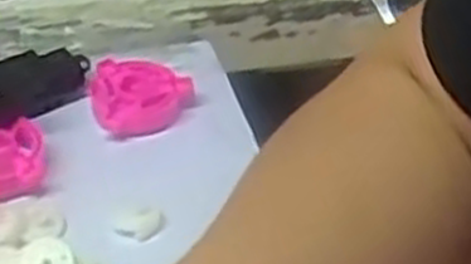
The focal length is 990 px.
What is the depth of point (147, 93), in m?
0.531
